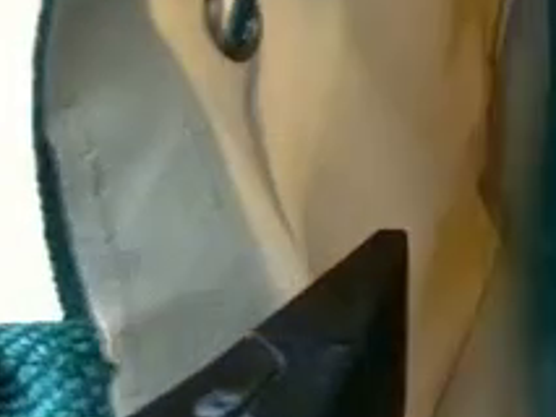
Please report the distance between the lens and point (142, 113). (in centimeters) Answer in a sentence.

Seen from the camera, point (142, 113) lies at a depth of 11.1cm.

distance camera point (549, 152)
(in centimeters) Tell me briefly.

In camera coordinates, point (549, 152) has a depth of 11.4cm.

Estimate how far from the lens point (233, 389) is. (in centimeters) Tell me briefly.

Point (233, 389) has a depth from the camera of 6.9cm.

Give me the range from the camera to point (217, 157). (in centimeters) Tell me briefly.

Point (217, 157) is at a depth of 11.1cm.

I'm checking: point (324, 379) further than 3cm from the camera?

yes

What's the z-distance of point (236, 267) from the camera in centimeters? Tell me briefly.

The picture puts point (236, 267) at a depth of 11.5cm.

